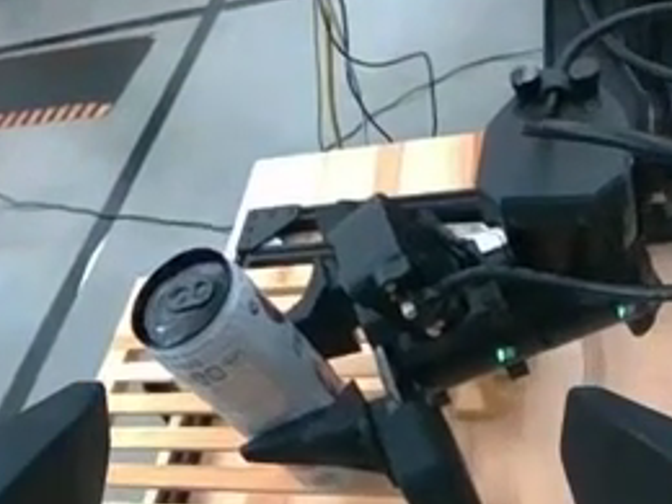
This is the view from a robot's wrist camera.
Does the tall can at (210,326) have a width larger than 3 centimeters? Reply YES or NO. YES.
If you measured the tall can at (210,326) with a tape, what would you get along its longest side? 9.7 centimeters.
